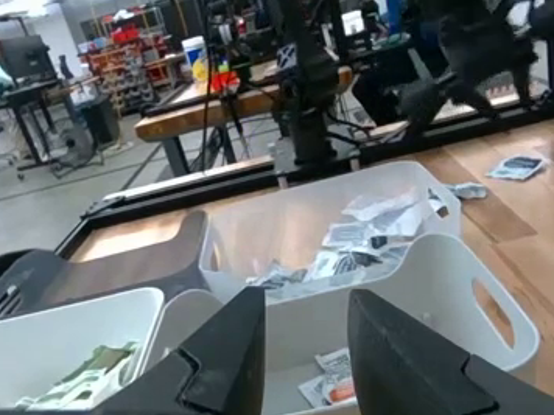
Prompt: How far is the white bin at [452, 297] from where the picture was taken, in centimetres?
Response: 34.8 centimetres from the camera.

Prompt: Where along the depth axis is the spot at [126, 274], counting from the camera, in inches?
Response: The depth is 19.2 inches.

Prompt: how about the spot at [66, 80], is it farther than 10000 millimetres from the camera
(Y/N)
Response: N

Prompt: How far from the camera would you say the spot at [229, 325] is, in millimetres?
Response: Somewhere near 84 millimetres.

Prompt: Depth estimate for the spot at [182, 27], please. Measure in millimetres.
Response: I'd estimate 4346 millimetres.

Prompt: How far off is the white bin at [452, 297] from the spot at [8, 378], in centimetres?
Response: It's about 34.6 centimetres.

